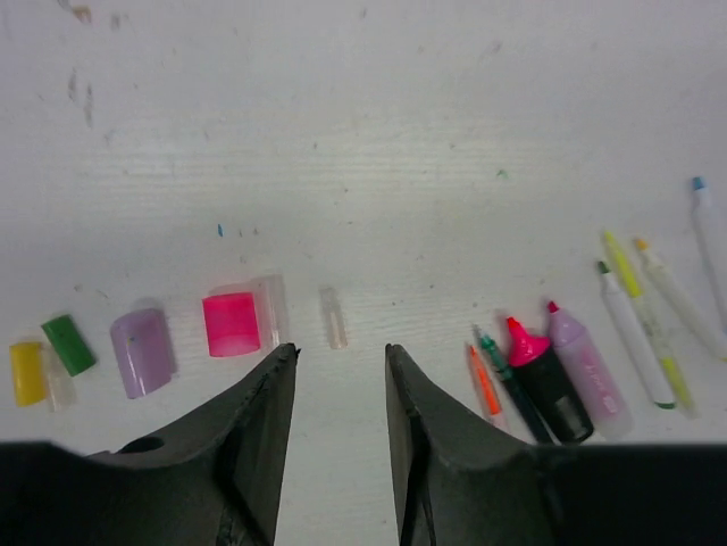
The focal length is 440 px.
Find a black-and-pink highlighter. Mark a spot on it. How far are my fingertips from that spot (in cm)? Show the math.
Where the fingertips would meet: pixel (345, 349), depth ≈ 14.8 cm
Black-and-pink highlighter: pixel (539, 370), depth ≈ 25.8 cm
Ahead = object depth - fingertip depth = 25.8 - 14.8 = 11.0 cm
Right of the fingertips ≈ 10.7 cm
Down from the fingertips ≈ 3.0 cm
Straight-line distance = √(ahead² + right² + down²) = √(11.0² + 10.7² + 3.0²) = 15.6 cm
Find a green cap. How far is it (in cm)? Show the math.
Pixel: (76, 357)
Edges: (54, 318), (84, 369)
Size in the image = √((84 - 54)² + (369 - 318)²) = 59 px
Physical size ≈ 3.0 cm
Depth = focal length × physical size / size in the image = 440 × 3.0 / 59 = 22.4 cm
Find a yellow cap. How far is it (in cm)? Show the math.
Pixel: (26, 355)
Edges: (25, 342), (30, 403)
Size in the image = √((30 - 25)² + (403 - 342)²) = 61 px
Physical size ≈ 3.2 cm
Depth = focal length × physical size / size in the image = 440 × 3.2 / 61 = 23.1 cm
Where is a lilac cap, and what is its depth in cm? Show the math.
Pixel: (140, 336)
Edges: (134, 311), (152, 390)
Size in the image = √((152 - 134)² + (390 - 311)²) = 81 px
Physical size ≈ 4.1 cm
Depth = focal length × physical size / size in the image = 440 × 4.1 / 81 = 22.3 cm
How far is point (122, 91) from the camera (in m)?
0.215
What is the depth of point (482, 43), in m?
0.239
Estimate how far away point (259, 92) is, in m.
0.225
